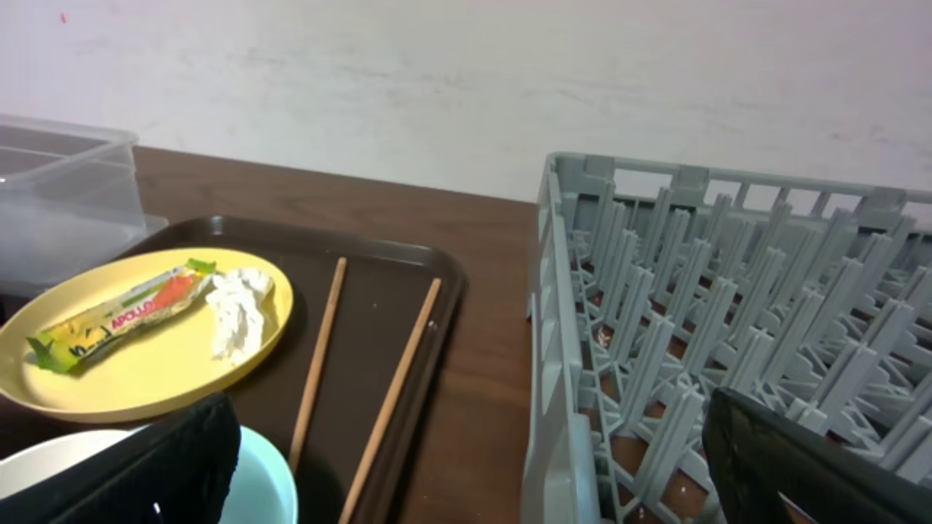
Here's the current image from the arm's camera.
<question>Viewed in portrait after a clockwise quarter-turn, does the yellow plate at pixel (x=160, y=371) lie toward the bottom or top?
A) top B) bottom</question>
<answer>A</answer>
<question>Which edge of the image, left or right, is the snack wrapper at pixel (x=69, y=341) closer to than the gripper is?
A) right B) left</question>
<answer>B</answer>
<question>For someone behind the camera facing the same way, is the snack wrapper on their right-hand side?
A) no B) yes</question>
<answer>A</answer>
